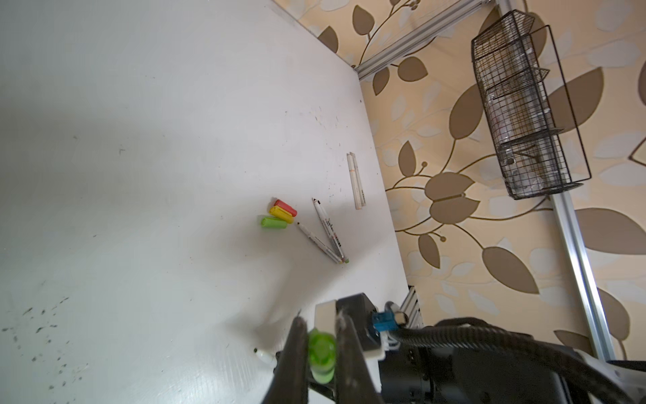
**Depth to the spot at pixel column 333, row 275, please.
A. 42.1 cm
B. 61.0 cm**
A.

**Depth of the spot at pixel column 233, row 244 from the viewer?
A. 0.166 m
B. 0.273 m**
B.

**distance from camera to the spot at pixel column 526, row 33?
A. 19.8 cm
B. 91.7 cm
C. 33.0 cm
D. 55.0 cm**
D.

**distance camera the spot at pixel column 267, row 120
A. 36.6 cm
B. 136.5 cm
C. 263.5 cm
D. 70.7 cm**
A.

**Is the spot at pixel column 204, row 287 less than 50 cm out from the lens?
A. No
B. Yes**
B.

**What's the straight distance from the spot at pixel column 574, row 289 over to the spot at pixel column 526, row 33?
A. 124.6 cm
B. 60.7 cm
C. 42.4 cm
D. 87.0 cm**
B.

